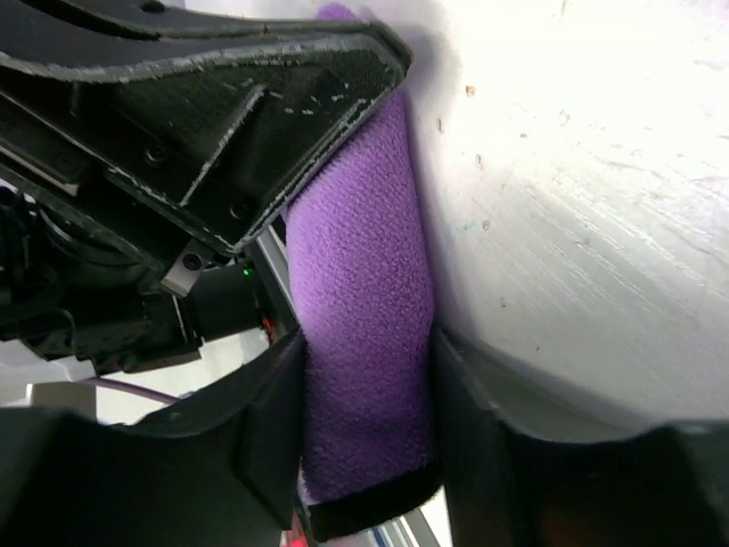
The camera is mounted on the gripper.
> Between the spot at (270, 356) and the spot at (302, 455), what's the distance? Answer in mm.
Straight line: 34 millimeters.
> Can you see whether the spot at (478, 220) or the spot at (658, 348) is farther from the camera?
The spot at (478, 220), it's more distant.
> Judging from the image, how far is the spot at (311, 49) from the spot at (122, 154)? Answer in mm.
~66 millimeters
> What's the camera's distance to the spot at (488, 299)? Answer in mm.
122 millimeters.
